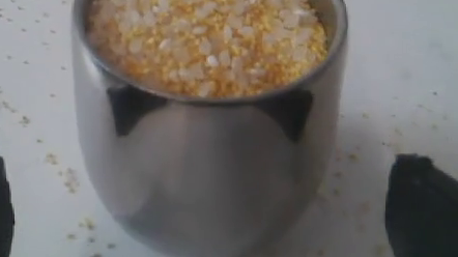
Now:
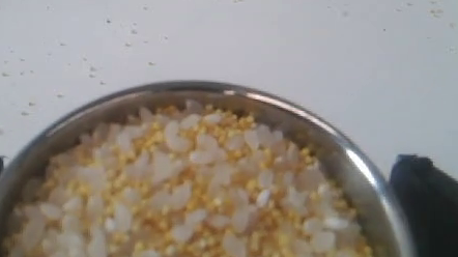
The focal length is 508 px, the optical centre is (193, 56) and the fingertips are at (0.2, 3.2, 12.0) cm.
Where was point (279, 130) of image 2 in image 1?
out of view
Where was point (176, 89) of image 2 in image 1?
out of view
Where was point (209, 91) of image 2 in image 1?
out of view
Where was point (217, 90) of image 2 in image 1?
out of view
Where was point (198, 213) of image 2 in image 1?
[211, 3]
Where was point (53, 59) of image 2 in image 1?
out of view
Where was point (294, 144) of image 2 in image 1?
out of view
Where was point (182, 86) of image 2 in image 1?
out of view
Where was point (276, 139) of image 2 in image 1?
out of view
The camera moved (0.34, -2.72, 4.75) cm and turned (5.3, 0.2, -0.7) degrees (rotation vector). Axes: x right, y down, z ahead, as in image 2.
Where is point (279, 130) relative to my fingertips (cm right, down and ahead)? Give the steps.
Match in image 1: out of view, so can't triangulate
Estimated depth ~ 10.2 cm
Right of the camera = (x - centre x) * depth / focal length = (279 - 193) * 10.2 / 508 = 1.7 cm
Down from the camera = (y - centre y) * depth / focal length = (130 - 56) * 10.2 / 508 = 1.5 cm
From the fingertips = (right, down, depth) - fingertips = (1.7, 1.5, 10.2) - (0.2, 3.2, 12.0) = (1.5, -1.7, -1.8) cm
Between the fingers? no
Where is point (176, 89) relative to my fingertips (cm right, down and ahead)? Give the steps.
Match in image 1: out of view, so can't triangulate
Estimated depth ~ 10.4 cm
Right of the camera = (x - centre x) * depth / focal length = (176 - 193) * 10.4 / 508 = -0.3 cm
Down from the camera = (y - centre y) * depth / focal length = (89 - 56) * 10.4 / 508 = 0.7 cm
From the fingertips = (right, down, depth) - fingertips = (-0.3, 0.7, 10.4) - (0.2, 3.2, 12.0) = (-0.5, -2.5, -1.6) cm
Between the fingers? no
